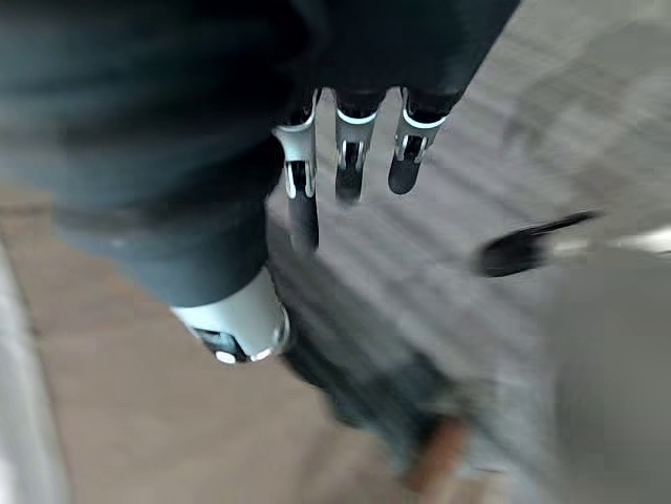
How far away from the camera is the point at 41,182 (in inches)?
2.17

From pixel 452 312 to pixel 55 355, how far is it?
0.63 metres

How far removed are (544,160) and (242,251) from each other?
54.7 centimetres

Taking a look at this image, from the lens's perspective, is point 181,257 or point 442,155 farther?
point 442,155

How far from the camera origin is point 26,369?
0.39m

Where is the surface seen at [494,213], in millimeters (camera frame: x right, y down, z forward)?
(285, -87, 540)

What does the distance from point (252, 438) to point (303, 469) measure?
86 millimetres

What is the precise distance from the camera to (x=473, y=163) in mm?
546

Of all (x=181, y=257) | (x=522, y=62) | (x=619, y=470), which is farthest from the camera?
(x=522, y=62)

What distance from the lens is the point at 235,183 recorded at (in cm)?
6.7

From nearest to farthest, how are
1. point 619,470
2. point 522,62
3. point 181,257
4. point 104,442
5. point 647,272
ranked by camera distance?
point 181,257, point 619,470, point 647,272, point 104,442, point 522,62

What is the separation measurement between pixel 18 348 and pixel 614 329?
594 mm

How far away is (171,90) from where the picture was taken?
4.6cm

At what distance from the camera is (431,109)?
114 millimetres

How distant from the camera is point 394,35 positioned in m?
0.06

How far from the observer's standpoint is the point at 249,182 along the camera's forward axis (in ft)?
0.22

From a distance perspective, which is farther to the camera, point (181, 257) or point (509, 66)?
point (509, 66)

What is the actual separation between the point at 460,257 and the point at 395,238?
13.4 cm

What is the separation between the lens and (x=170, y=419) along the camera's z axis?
16.27 inches

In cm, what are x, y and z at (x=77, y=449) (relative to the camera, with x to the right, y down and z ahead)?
(-28.4, 21.0, 35.5)

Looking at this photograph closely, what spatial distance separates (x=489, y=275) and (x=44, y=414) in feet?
2.18

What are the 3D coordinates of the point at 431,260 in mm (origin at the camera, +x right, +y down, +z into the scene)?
(205, -7, 623)
